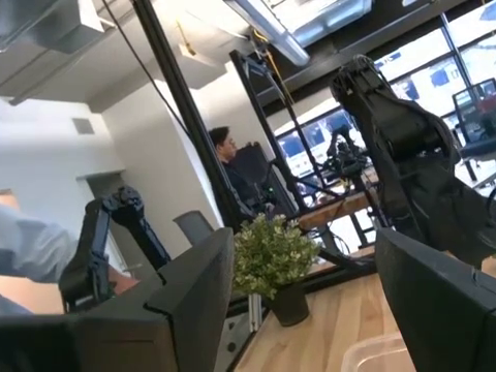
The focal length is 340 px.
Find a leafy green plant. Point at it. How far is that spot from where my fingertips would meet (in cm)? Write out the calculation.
Where the fingertips would meet: pixel (313, 241), depth ≈ 10.9 cm
Leafy green plant: pixel (275, 251), depth ≈ 62.8 cm
Forward = object depth − fingertip depth = 62.8 − 10.9 = 51.9 cm
Right of the fingertips ≈ -2.1 cm
Down from the fingertips ≈ 10.7 cm
Straight-line distance = √(forward² + right² + down²) = √(51.9² + (-2.1)² + 10.7²) = 53.0 cm
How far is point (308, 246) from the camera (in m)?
0.646
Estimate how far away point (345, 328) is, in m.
0.577
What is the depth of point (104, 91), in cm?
414.9
